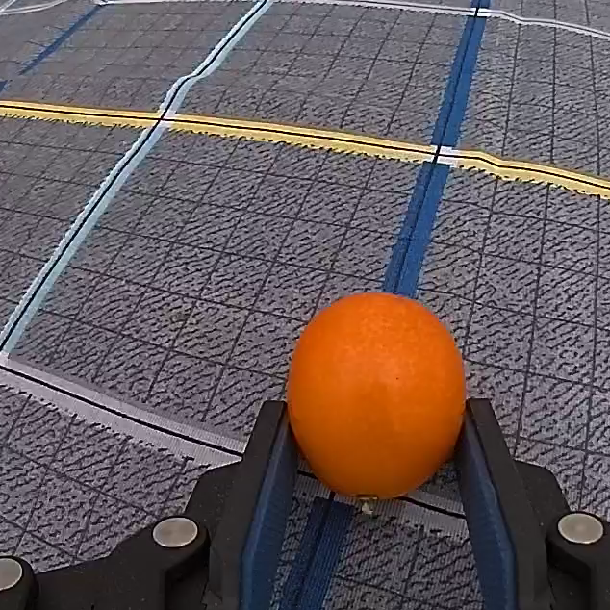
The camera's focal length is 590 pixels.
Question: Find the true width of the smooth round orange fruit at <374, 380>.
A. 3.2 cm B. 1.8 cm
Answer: A.

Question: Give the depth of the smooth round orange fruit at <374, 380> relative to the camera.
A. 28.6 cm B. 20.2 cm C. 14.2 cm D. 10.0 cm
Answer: D.

